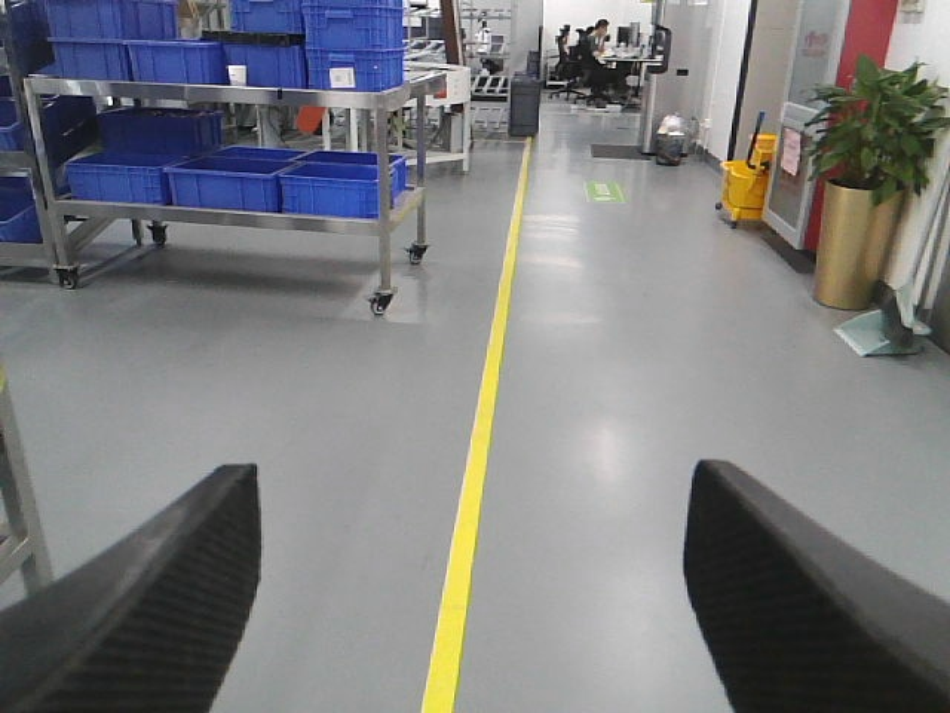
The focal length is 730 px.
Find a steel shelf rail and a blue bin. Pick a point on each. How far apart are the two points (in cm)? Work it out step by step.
Steel shelf rail: at (67, 208), depth ≈ 314.1 cm
Blue bin: at (213, 181), depth ≈ 302.2 cm
Gap across the image ≈ 66.1 cm
Depth gap = 314.1 − 302.2 = 11.9 cm
Straight-line distance = √(gap across the image² + depth gap²) = √(66.1² + 11.9²) = 67.2 cm
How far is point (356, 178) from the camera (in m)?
3.205
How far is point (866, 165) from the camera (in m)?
3.032
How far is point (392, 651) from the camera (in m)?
1.449
